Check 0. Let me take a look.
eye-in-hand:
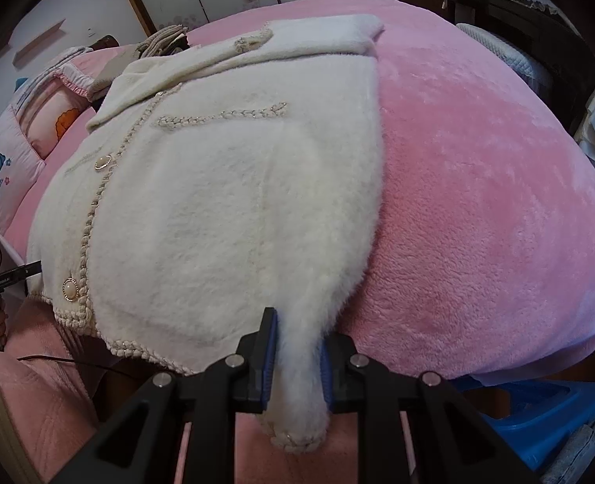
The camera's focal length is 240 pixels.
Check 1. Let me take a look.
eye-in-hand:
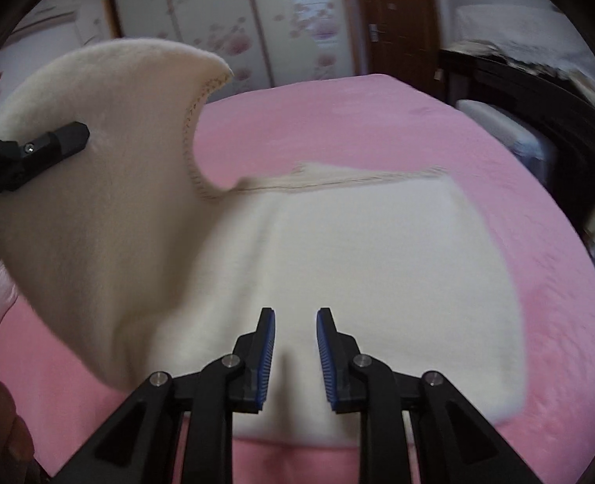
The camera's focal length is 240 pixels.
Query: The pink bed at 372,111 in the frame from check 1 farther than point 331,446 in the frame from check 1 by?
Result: 40.1 cm
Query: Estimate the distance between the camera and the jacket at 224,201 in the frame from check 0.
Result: 12.8 cm
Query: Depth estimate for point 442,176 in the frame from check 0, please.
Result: 10.5 cm
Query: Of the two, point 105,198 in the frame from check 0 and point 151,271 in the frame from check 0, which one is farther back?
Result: point 105,198 in the frame from check 0
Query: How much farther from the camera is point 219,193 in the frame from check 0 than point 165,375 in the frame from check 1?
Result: 6.8 cm
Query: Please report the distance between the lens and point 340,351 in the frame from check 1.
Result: 8.4 cm
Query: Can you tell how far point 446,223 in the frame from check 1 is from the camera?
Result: 19.8 cm
